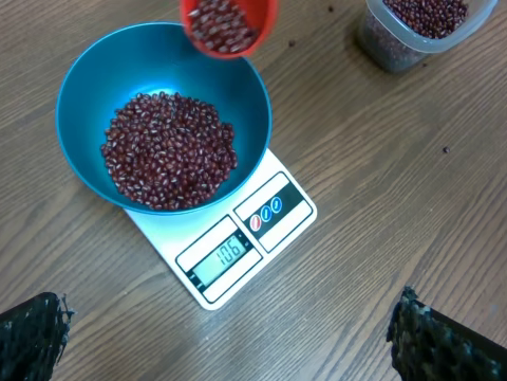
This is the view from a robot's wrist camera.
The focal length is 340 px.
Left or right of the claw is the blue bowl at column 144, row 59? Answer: left
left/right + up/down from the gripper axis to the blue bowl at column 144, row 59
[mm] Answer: left 81mm, up 42mm
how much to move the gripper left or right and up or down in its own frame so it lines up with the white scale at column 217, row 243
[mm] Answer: left 14mm, down 116mm
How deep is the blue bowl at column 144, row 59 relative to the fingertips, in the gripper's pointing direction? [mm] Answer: 268mm
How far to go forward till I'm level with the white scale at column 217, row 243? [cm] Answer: 20.1cm
